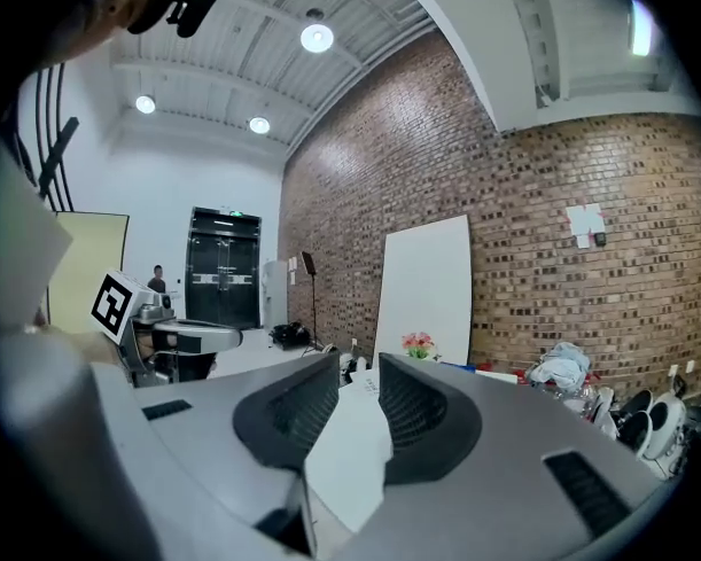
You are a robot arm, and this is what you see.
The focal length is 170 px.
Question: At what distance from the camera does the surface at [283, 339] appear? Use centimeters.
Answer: I'd estimate 314.0 centimeters.

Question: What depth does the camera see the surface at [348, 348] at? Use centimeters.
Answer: 243.6 centimeters, roughly.

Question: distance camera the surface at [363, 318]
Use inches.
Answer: Estimated at 87.5 inches.

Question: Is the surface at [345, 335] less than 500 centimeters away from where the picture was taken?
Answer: yep

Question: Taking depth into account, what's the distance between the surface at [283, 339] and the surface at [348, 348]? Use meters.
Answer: Best guess: 1.430 meters.

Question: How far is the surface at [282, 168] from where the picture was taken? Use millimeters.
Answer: Maybe 4944 millimeters.

